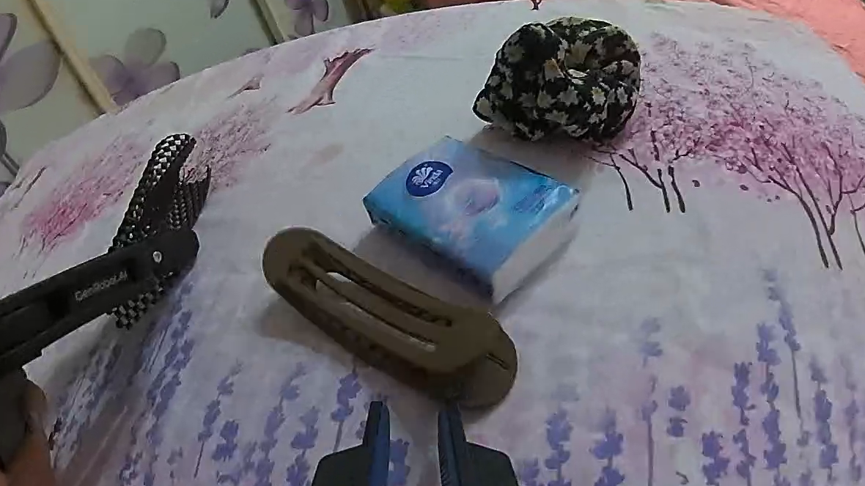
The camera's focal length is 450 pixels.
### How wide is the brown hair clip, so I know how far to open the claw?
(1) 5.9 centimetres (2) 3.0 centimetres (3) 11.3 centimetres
2

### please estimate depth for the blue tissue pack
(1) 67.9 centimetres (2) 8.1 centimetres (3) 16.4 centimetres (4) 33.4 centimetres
3

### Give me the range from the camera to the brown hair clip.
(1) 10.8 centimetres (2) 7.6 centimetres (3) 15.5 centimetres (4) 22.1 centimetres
3

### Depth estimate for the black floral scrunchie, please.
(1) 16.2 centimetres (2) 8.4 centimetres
1

